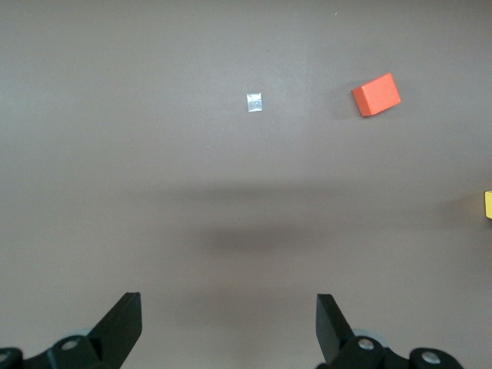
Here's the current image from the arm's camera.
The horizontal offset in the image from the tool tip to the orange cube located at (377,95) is 211 millimeters right.
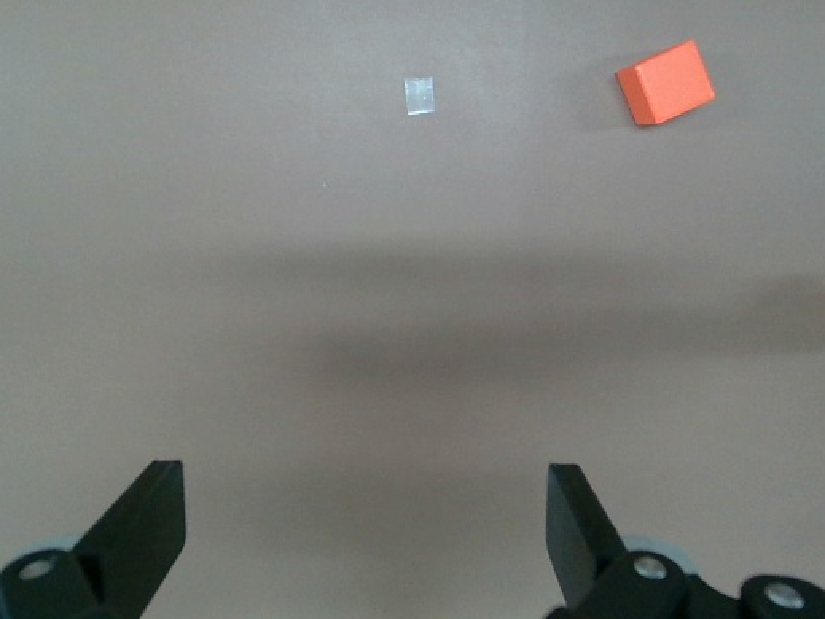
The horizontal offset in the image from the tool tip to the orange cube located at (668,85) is 212 millimeters right.
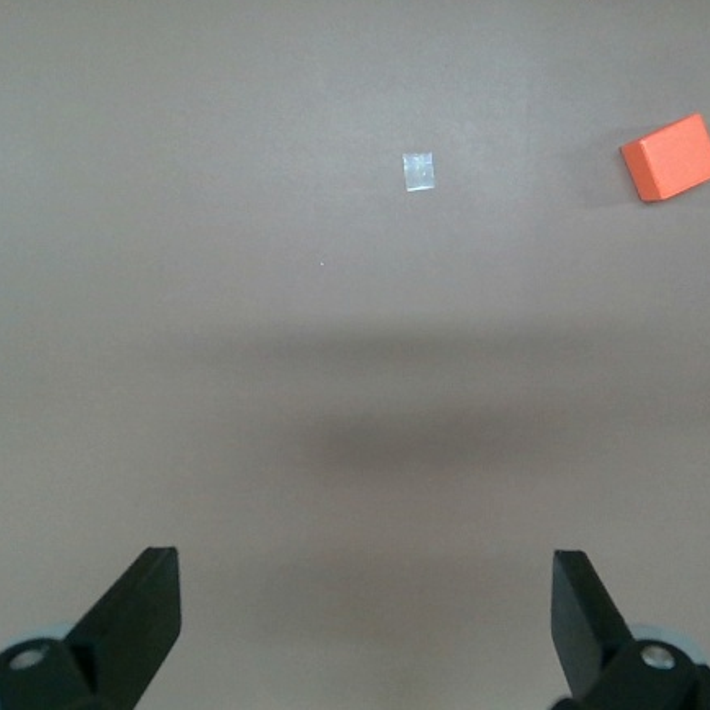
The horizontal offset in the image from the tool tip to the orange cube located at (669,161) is 208 millimeters right.
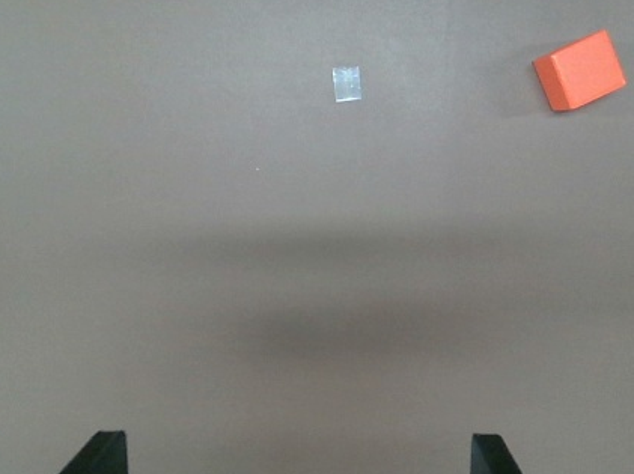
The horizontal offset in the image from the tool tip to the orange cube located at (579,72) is 207 millimeters right.
